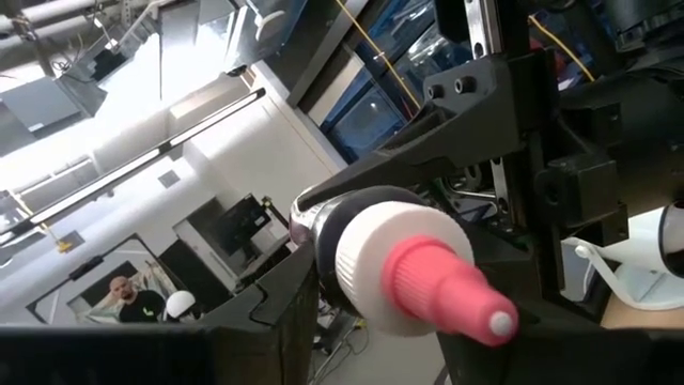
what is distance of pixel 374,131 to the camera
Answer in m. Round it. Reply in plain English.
Somewhere near 4.7 meters.
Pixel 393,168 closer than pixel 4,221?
Yep
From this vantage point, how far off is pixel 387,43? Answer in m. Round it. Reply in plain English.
The camera is 4.0 meters from pixel 387,43.
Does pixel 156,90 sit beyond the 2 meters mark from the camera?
Yep
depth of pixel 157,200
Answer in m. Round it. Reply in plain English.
Its depth is about 4.0 meters.
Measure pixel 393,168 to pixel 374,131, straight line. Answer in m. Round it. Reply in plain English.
My estimate is 4.6 meters.
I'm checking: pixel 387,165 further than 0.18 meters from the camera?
Nope
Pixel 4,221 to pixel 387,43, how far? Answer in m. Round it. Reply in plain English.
About 4.3 meters apart.
